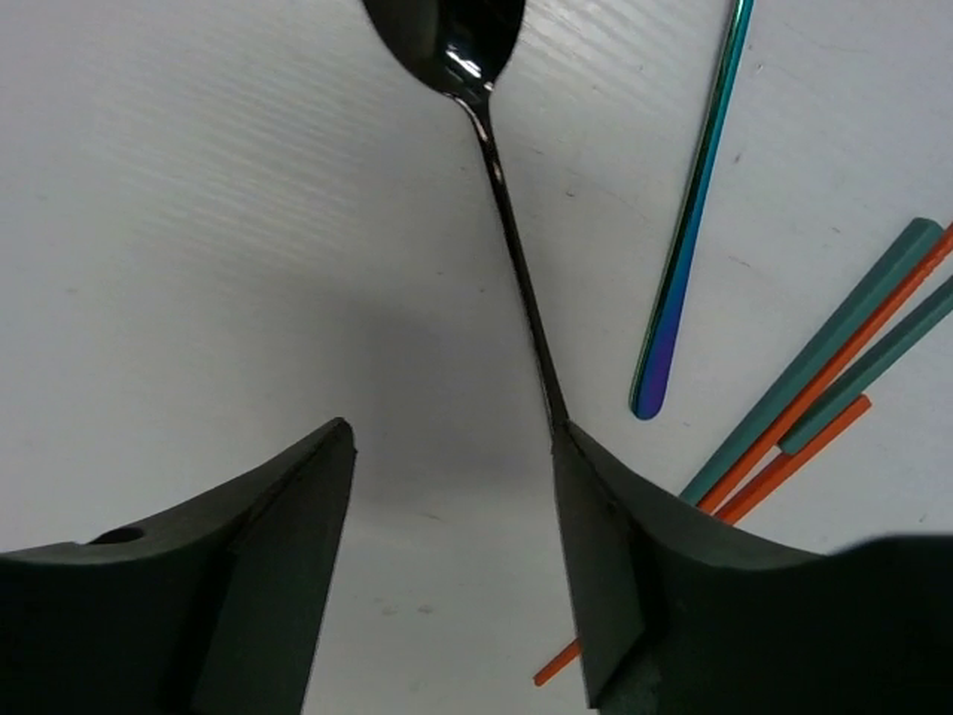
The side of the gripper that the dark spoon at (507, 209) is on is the right.
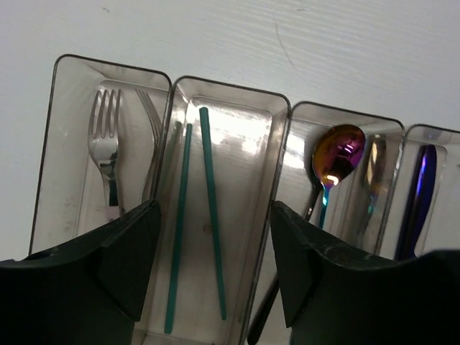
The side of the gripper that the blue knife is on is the right.
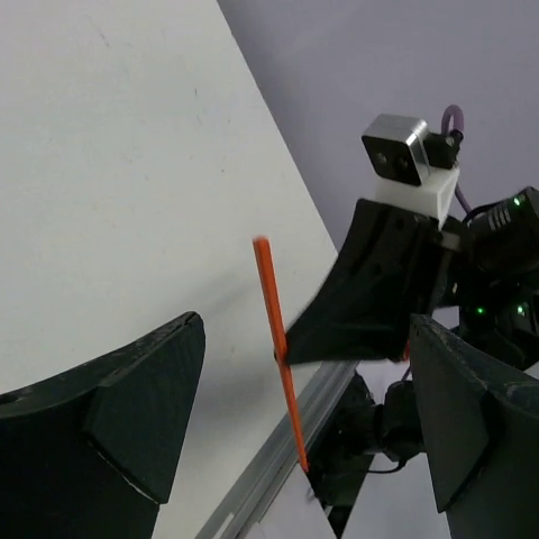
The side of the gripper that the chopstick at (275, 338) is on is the left.
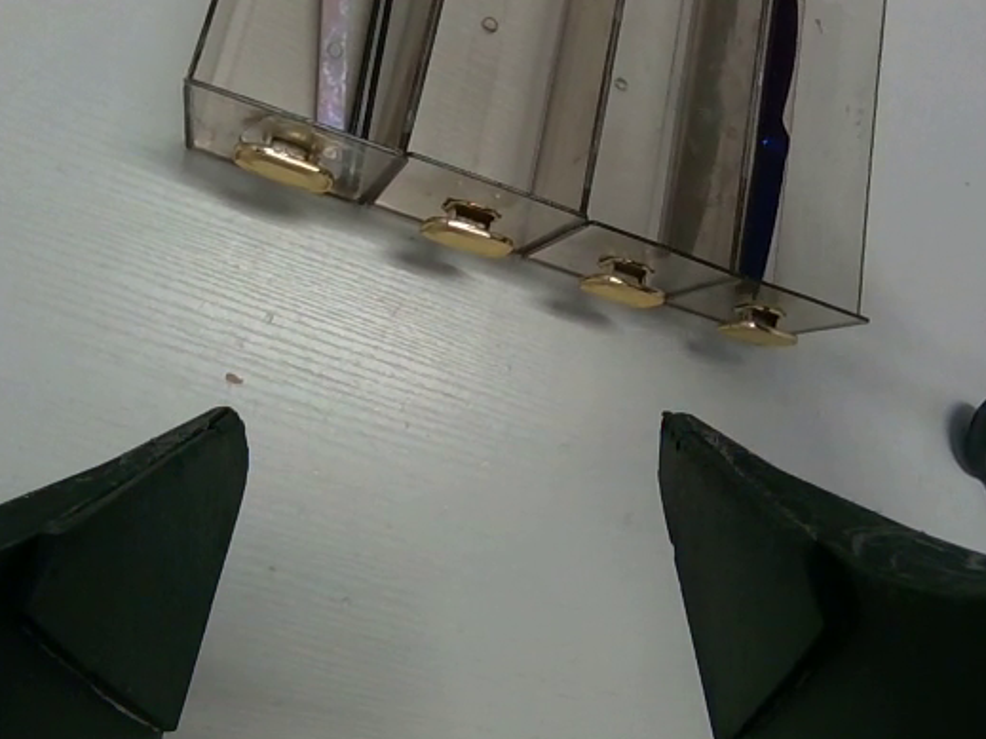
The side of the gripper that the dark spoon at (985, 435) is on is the right.
